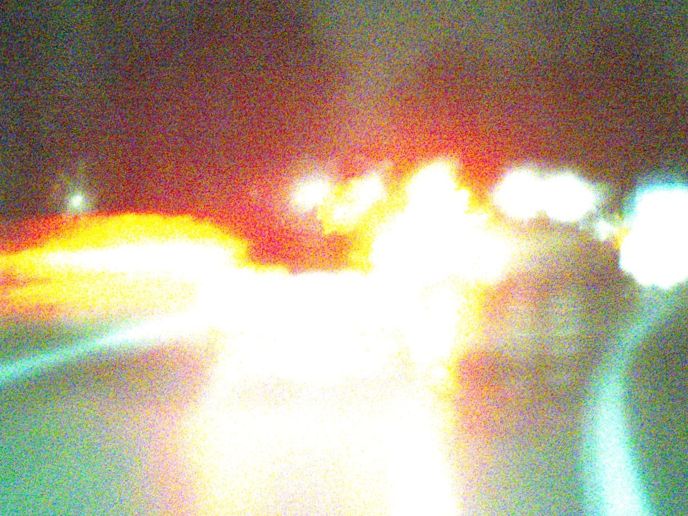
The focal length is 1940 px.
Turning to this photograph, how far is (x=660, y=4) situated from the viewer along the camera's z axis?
24912 mm

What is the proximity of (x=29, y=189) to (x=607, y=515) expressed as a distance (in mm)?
15610

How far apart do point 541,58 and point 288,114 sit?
3328mm

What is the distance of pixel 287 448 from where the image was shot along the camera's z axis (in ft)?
43.7

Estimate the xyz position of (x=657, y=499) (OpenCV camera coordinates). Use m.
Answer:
(1.83, 1.40, 11.38)

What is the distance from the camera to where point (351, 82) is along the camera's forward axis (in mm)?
24945

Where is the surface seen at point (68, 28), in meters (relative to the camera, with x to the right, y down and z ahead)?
(-3.55, -2.94, 24.91)

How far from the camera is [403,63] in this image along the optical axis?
24.9m

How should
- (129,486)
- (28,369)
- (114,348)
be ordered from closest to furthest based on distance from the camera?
1. (129,486)
2. (28,369)
3. (114,348)

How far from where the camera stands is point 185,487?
443 inches

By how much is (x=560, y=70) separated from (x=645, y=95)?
1127 mm

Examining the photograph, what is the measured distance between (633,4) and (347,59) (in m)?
3.72

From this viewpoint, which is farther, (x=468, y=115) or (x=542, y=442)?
(x=468, y=115)

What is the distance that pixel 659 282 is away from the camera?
52.6 m

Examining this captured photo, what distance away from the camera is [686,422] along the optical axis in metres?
15.8

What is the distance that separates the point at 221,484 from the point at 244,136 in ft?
45.1

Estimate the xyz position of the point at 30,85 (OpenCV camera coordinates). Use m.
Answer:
(-4.02, -2.19, 24.71)

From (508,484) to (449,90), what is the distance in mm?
13629

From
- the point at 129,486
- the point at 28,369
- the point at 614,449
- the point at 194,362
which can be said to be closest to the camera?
the point at 129,486

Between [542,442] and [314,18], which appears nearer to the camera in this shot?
[542,442]

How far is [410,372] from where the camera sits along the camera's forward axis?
1530 centimetres

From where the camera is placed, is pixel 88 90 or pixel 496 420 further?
pixel 88 90

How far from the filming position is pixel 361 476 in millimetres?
11732
